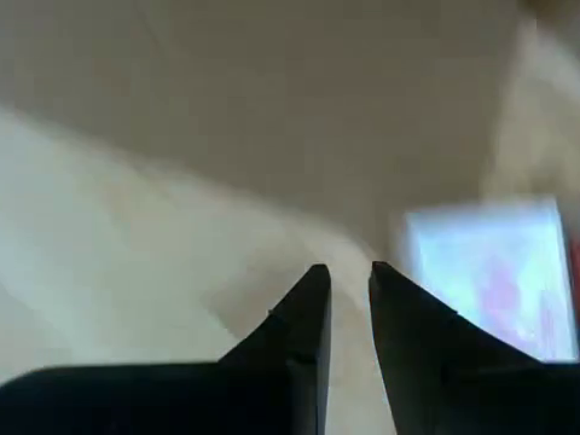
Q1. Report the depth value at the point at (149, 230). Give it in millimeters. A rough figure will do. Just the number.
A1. 157

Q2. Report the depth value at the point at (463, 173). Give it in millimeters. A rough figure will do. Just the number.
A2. 180

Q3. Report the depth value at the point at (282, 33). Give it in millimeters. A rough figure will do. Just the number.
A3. 180

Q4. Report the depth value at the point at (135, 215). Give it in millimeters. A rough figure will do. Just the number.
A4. 157

